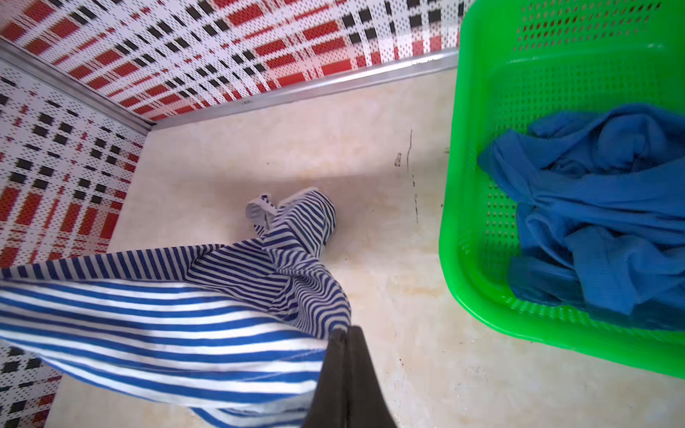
<question>depth from camera for the point at (86, 223)
Measure in cm. Answer in a sentence.</question>
<answer>I'd estimate 65.3 centimeters.</answer>
<question>Need depth of the point at (536, 119) from the camera. Measure in cm. Answer in a sentence.</question>
<answer>I'd estimate 31.3 centimeters.</answer>
<question>What is the depth value of the point at (470, 310) in cm? Tell me briefly.</question>
<answer>Approximately 21.4 centimeters.</answer>
